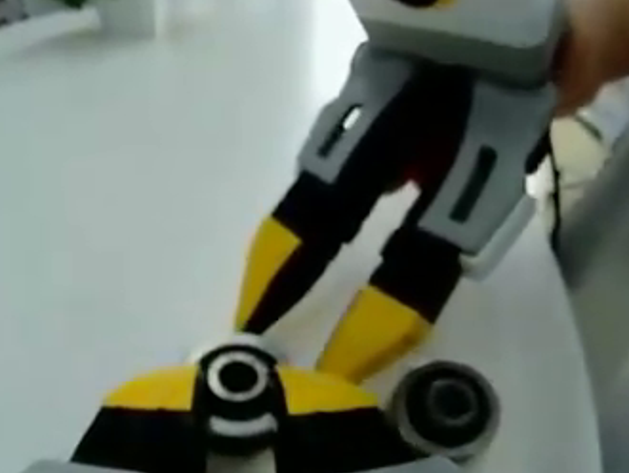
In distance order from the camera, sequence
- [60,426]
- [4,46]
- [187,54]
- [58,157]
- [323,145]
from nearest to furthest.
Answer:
[60,426] → [323,145] → [58,157] → [187,54] → [4,46]

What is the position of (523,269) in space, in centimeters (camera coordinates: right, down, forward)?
(12.4, 2.3, 21.8)

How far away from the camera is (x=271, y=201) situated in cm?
24.3

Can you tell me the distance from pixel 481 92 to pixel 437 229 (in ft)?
0.163

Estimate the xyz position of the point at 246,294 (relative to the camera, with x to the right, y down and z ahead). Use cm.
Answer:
(-2.4, 2.2, 14.7)

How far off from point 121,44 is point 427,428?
67.9 cm

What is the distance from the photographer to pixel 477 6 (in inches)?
3.80

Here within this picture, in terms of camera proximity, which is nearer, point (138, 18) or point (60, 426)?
point (60, 426)

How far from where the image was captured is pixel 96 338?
0.480ft

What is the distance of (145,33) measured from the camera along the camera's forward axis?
0.629 meters

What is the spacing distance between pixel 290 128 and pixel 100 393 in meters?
0.262

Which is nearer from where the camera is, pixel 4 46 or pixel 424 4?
pixel 424 4

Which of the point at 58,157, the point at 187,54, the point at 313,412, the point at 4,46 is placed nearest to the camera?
the point at 313,412

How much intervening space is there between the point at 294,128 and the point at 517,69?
24.2cm

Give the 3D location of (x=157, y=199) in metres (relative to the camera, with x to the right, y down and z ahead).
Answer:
(-0.093, -0.021, 0.229)

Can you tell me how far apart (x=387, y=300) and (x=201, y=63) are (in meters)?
0.466

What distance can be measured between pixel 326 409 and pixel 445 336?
10.0 cm

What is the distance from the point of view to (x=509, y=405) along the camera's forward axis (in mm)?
148

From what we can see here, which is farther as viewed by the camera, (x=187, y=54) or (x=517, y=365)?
(x=187, y=54)

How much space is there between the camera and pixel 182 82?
40.9 centimetres

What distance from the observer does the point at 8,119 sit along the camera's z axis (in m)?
0.299

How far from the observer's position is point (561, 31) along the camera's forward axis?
10.4 centimetres

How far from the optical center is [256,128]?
32.5cm
